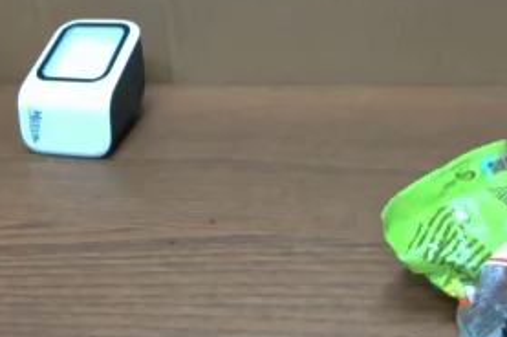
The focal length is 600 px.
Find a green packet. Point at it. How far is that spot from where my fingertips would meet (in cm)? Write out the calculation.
Where the fingertips would meet: at (211, 318), depth ≈ 9.5 cm
Green packet: at (476, 209), depth ≈ 34.3 cm
Forward = object depth − fingertip depth = 34.3 − 9.5 = 24.8 cm
Right of the fingertips ≈ 15.3 cm
Down from the fingertips ≈ 2.9 cm
Distance = √(forward² + right² + down²) = √(24.8² + 15.3² + 2.9²) = 29.3 cm
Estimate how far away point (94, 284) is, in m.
0.375
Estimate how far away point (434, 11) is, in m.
0.575
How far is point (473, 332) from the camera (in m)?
0.296
